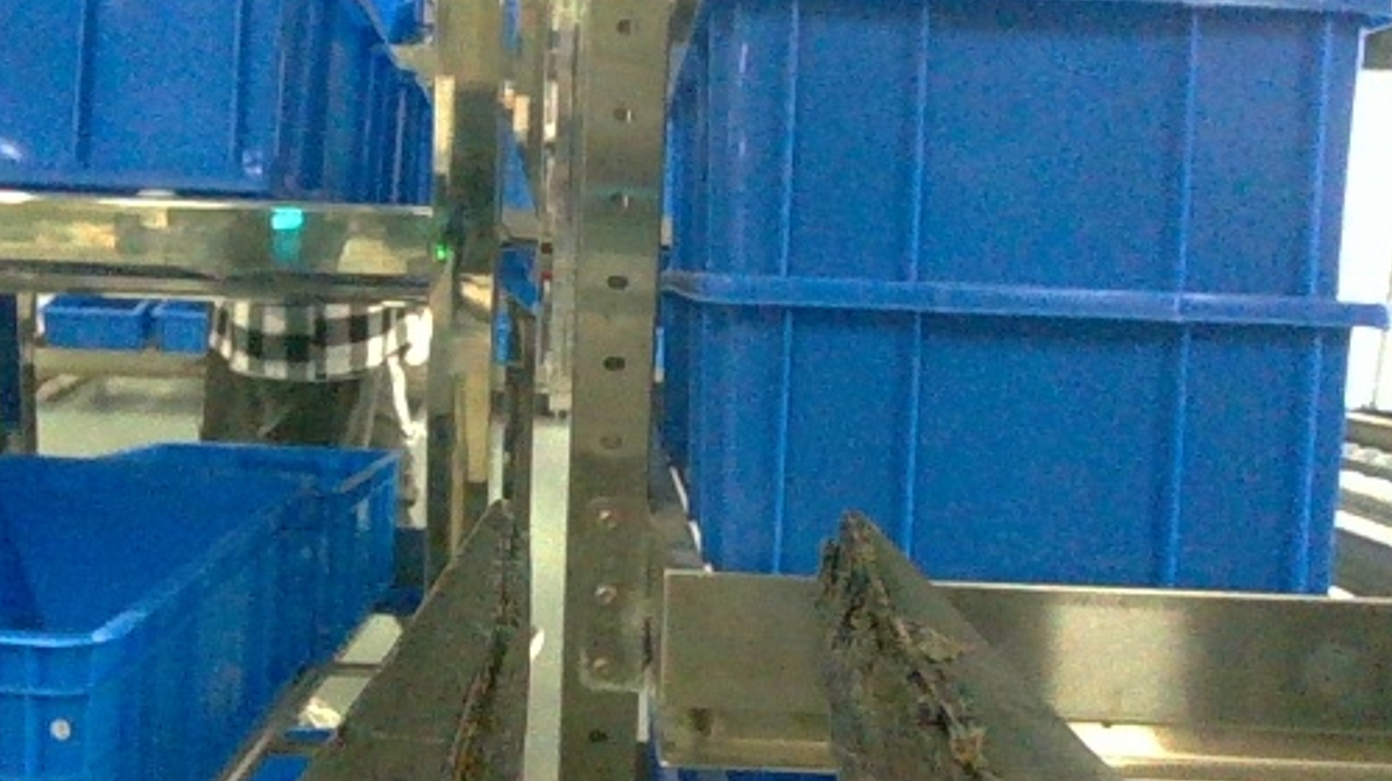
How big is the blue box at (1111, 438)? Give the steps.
True size ≈ 32.9 cm
Endpoints: (690, 421), (1339, 448)
Size in the image = √((1339 − 690)² + (448 − 421)²) = 650 px
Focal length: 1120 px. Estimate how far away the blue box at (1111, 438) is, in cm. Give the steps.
Depth = focal length × true size ÷ size in the image = 1120 × 32.9 ÷ 650 = 56.7 cm
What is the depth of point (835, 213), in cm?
57.4
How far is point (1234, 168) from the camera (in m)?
0.565
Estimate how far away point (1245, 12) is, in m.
0.559
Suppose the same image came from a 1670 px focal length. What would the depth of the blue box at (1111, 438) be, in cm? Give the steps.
Depth = focal length × true size ÷ size in the image = 1670 × 32.9 ÷ 650 = 84.5 cm
